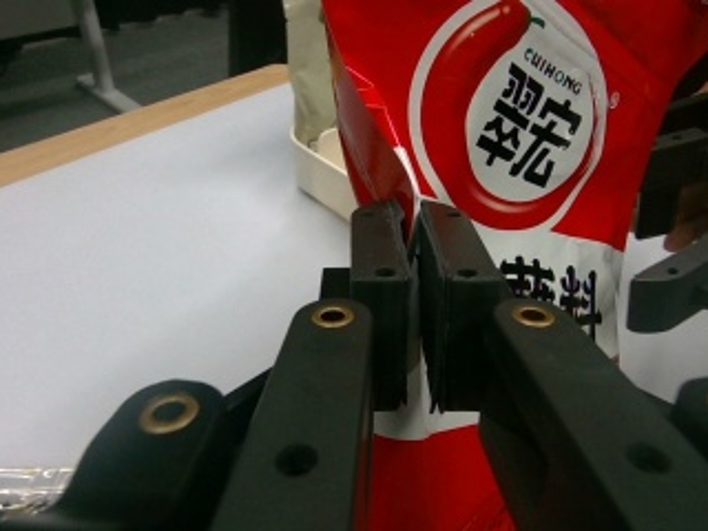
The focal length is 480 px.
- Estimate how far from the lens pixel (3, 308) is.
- Looks like 29.2 centimetres.
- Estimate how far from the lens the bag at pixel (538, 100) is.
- Looks like 13.2 centimetres.
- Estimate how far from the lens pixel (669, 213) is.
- Looks like 21.5 centimetres.
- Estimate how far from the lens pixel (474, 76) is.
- Looks like 12.2 centimetres.
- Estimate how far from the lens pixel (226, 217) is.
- Looks like 37.4 centimetres.
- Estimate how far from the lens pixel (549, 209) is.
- Looks like 14.4 centimetres.
